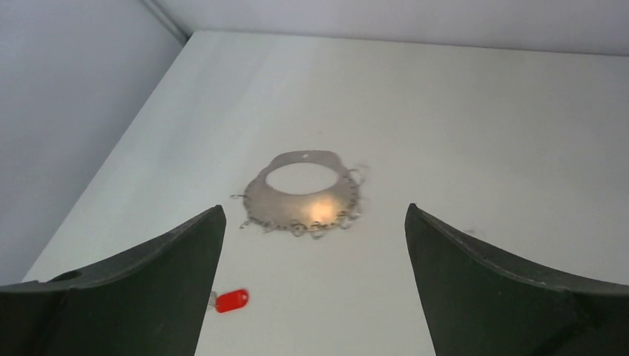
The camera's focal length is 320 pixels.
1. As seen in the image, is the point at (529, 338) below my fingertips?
Yes.
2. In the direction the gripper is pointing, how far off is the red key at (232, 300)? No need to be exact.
Roughly 2 inches ahead of the tips.
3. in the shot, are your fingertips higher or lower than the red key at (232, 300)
The fingertips are higher in the shot.
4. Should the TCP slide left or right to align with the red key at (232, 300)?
Left, as far as I can tell.
